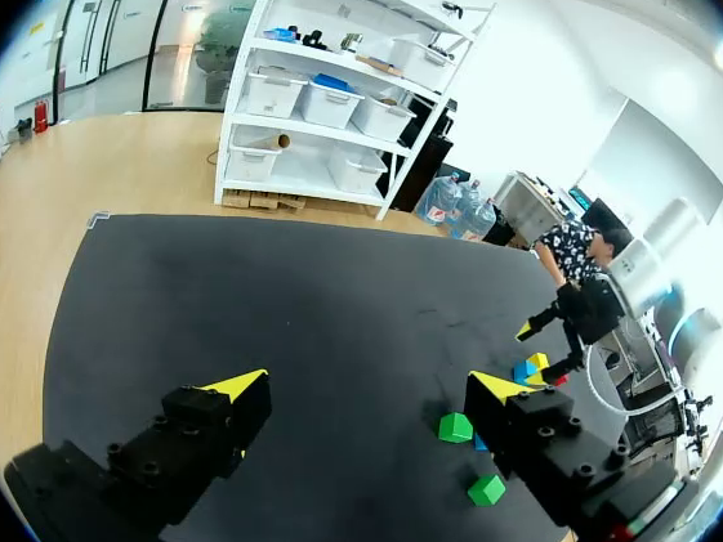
**Question:** Estimate depth: the spot at (x=321, y=392).
**Answer:** 26.4 cm

**Question:** How far off is the spot at (x=539, y=120) from whoever took this picture?
**Answer:** 190.7 cm

**Question:** Where along the depth axis is the spot at (x=406, y=62), counting from the camera?
**Answer:** 110.1 cm

**Question:** Is the spot at (x=248, y=122) less than 200 cm away from where the picture was taken?
**Answer:** yes

**Question:** Estimate, in the real 3D scene, the distance from the spot at (x=321, y=392) to the spot at (x=248, y=122).
**Answer:** 131.8 cm

